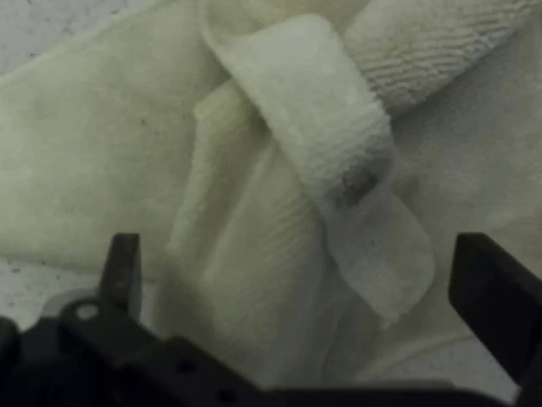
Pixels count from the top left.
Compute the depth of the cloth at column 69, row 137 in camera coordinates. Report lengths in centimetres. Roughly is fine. ~18 cm
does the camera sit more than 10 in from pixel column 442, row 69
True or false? false
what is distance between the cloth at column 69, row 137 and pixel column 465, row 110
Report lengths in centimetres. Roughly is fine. ~13 cm
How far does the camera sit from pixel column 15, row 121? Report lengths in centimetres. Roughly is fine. ~18 cm
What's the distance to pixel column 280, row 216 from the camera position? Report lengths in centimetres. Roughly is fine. ~16 cm
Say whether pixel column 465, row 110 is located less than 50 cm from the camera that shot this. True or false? true
